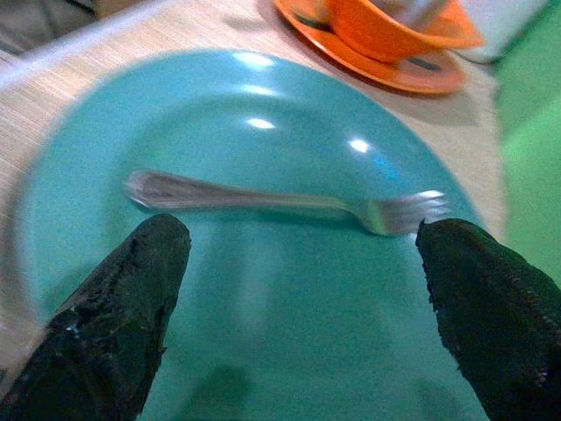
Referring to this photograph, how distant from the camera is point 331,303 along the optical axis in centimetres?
16.5

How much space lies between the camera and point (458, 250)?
0.084 metres

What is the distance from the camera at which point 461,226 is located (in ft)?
0.294

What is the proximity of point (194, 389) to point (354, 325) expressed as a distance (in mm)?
76

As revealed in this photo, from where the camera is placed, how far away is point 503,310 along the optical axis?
0.219 feet

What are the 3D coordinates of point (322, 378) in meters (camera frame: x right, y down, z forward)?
(0.017, 0.067, 0.137)

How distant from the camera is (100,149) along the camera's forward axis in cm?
15.3

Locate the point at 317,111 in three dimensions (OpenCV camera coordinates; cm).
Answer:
(2.6, -6.3, 23.8)

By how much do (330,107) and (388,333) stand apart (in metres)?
0.149

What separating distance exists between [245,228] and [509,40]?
0.456m

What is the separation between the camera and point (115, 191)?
0.493ft

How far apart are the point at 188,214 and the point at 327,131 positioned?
11.7 centimetres

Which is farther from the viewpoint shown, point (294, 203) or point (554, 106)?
point (554, 106)

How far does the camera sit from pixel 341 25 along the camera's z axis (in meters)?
0.321

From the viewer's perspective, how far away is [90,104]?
156mm

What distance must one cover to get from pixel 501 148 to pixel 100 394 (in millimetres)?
360

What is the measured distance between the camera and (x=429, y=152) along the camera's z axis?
22.9 cm

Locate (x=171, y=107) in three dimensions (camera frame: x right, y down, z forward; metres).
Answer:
(-0.057, -0.053, 0.189)

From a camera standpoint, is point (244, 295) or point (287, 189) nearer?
point (244, 295)

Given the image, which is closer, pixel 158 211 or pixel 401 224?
pixel 158 211

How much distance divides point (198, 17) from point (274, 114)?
12.4cm

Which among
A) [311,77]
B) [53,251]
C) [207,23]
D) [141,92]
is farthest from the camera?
[207,23]

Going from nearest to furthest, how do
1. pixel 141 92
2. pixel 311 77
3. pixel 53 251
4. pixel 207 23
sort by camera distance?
pixel 53 251 < pixel 141 92 < pixel 311 77 < pixel 207 23
